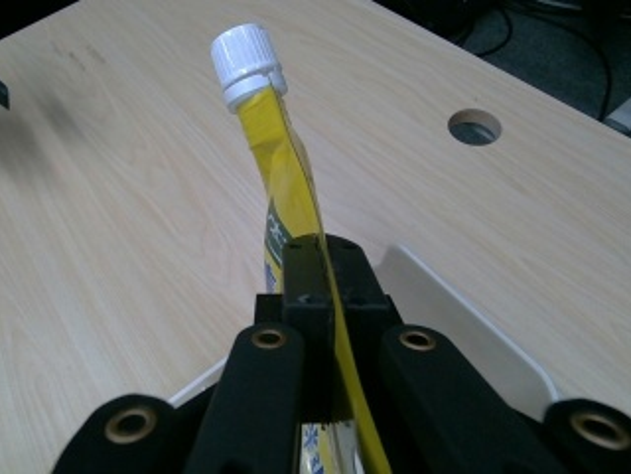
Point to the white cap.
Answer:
[247, 62]

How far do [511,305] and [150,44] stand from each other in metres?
0.507

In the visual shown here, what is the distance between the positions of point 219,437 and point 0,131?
0.568m

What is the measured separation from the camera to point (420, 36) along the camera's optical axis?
50.7 centimetres

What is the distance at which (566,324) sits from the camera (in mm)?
329

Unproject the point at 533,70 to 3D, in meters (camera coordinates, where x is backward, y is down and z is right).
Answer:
(-1.430, -0.532, 0.690)

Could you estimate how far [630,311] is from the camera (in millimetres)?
333

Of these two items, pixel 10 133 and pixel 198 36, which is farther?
pixel 198 36

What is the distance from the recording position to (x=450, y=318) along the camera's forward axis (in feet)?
1.089

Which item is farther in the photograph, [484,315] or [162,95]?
[162,95]

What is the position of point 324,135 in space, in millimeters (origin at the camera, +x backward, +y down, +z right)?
(-435, -102, 8)

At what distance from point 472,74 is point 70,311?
0.461 metres

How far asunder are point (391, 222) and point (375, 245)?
0.091ft

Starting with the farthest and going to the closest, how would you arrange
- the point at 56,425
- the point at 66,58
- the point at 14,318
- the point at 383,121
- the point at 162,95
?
1. the point at 66,58
2. the point at 162,95
3. the point at 383,121
4. the point at 14,318
5. the point at 56,425

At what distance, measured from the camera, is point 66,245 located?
38.2 centimetres

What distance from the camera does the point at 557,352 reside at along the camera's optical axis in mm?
319

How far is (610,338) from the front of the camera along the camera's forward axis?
1.060 feet

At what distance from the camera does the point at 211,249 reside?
1.224 ft
